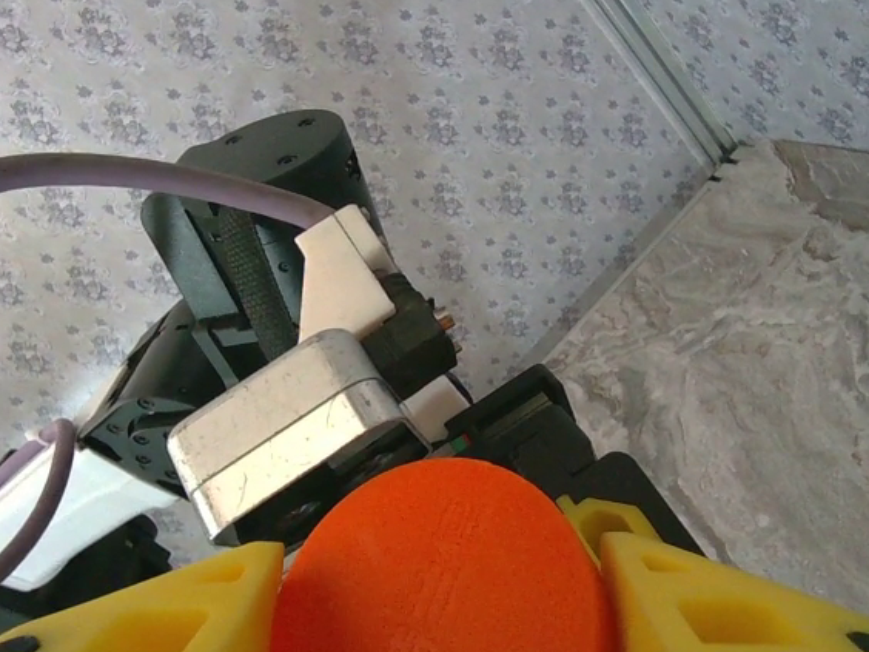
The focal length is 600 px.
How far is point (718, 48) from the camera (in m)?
0.650
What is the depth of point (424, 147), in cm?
72.5
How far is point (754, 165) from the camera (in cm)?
71.4
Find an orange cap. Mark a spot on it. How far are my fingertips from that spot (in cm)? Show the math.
Where the fingertips would meet: pixel (440, 570), depth ≈ 9.3 cm
Orange cap: pixel (447, 589), depth ≈ 7.9 cm
Forward = object depth − fingertip depth = 7.9 − 9.3 = -1.4 cm
Right of the fingertips ≈ 0.1 cm
Down from the fingertips ≈ -0.3 cm
Distance = √(forward² + right² + down²) = √((-1.4)² + 0.1² + (-0.3)²) = 1.4 cm
